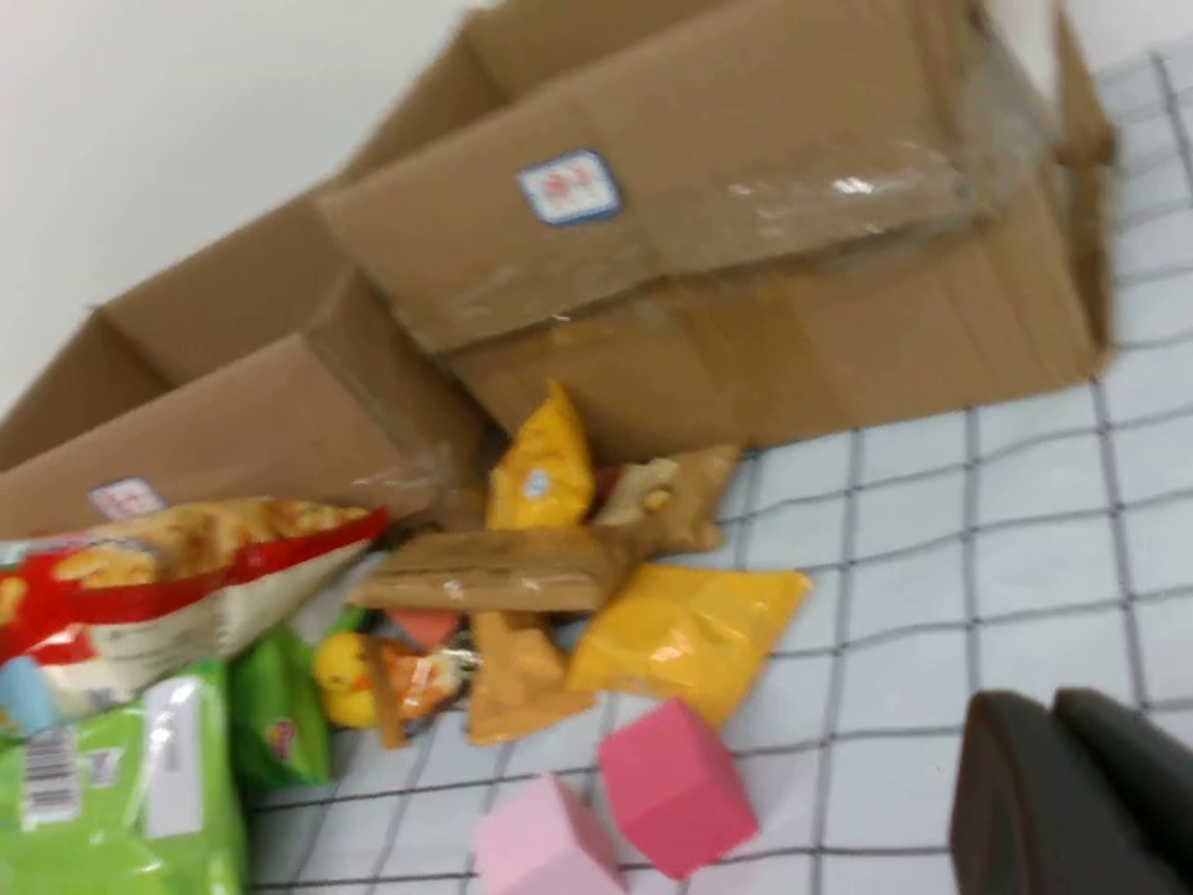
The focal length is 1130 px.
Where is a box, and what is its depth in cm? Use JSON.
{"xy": [765, 222], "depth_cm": 40.1}
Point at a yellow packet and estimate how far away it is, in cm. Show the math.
Pixel: (541, 485)
Endpoints: (540, 405), (540, 526)
Size in pixels = 526 - 405 = 121 px
Physical size ≈ 5.5 cm
Distance = focal length · physical size / size in pixels = 1130 · 5.5 / 121 = 51.4 cm
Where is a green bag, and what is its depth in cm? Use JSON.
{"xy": [118, 800], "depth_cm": 43.7}
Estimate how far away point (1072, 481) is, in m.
0.407
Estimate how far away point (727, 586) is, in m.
0.431
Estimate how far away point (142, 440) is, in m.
0.517
